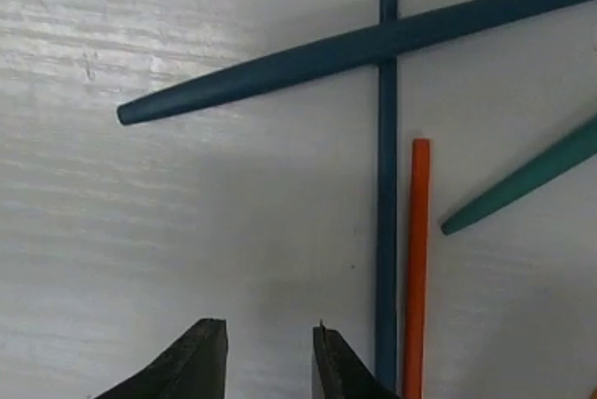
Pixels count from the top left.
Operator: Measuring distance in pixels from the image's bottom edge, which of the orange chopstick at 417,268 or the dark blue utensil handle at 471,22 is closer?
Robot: the orange chopstick
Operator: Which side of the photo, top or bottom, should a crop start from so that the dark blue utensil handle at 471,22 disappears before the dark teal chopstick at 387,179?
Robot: top
